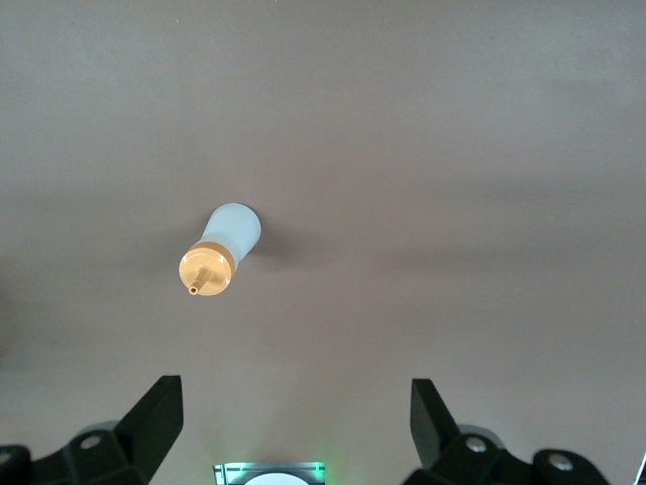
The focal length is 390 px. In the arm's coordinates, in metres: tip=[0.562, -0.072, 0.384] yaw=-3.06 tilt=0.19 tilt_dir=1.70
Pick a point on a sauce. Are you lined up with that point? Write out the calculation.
Sauce: pixel (222, 247)
Where the gripper would land: (311, 202)
Gap right in the image ≈ -0.091 m
Gap up in the image ≈ -0.018 m
Image right, in the arm's axes = (cos(yaw), sin(yaw)) = (cos(-3.06), sin(-3.06)) = (-0.997, -0.082)
Image up, in the arm's axes = (-sin(yaw), cos(yaw)) = (0.082, -0.997)
Move = gap right · image right + gap up · image up = -0.091 · (-0.997, -0.082) + (-0.018) · (0.082, -0.997) = (0.089, 0.025) m
Target = tip + move = (0.562, -0.072) + (0.089, 0.025) = (0.651, -0.047) m
Distance to move = √(0.089² + 0.025²) = 0.092 m
Lined up (within 0.02 m)? 0.092 ≥ 0.02, so no
